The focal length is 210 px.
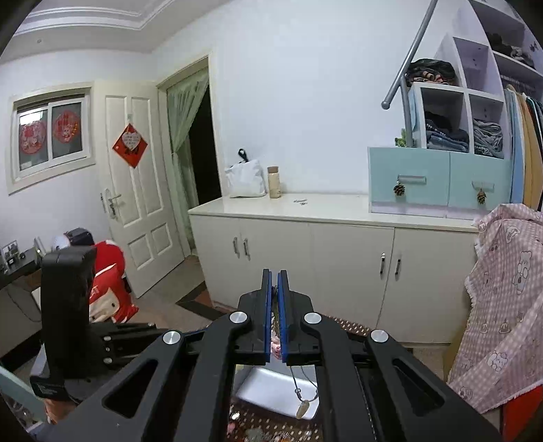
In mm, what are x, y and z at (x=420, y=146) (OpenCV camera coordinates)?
(620, -312, 700)

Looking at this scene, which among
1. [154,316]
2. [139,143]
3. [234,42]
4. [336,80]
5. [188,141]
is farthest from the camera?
[188,141]

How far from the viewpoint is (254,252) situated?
3.670 ft

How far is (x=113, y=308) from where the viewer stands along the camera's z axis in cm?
75.0

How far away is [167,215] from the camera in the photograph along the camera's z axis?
2.08 meters

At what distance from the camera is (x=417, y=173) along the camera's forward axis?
2.367ft

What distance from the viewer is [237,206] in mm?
1252

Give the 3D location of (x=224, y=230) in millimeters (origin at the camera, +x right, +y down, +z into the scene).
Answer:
(-260, 51, 1172)

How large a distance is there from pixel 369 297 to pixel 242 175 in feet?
3.51

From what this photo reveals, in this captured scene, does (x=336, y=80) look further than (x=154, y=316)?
Yes

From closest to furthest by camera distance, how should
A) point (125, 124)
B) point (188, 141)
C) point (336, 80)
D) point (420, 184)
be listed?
point (420, 184) < point (336, 80) < point (125, 124) < point (188, 141)

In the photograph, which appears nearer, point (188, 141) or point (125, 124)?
point (125, 124)

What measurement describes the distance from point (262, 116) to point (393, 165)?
0.94 metres

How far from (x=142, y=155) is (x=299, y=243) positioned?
1683mm

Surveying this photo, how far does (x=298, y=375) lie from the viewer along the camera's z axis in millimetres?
285

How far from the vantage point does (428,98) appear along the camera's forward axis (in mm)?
673

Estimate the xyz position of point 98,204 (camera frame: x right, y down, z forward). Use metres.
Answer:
(-1.373, -0.138, 1.297)

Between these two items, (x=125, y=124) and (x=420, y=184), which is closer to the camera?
(x=420, y=184)

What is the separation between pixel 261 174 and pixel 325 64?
2.837 feet

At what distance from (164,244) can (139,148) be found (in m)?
0.99

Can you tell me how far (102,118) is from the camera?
120.6 cm

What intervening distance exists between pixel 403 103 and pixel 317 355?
3.276 ft

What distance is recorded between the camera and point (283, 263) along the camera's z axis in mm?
1051
